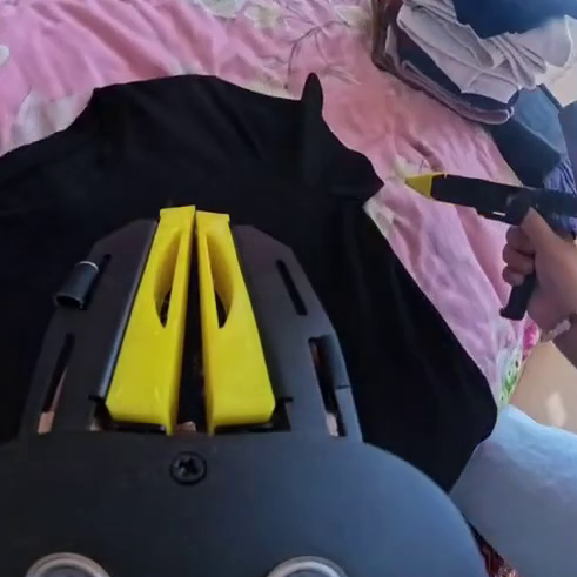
### The point at column 198, row 75 and the point at column 447, row 319: which of them is farther from the lens?
the point at column 447, row 319

### In this picture, how far from the camera is the point at column 7, row 79 (inches)? A rough figure will do.
8 inches

### What's the camera depth reading for the point at column 361, row 322 (inches)? A rough figure will do.
13 inches

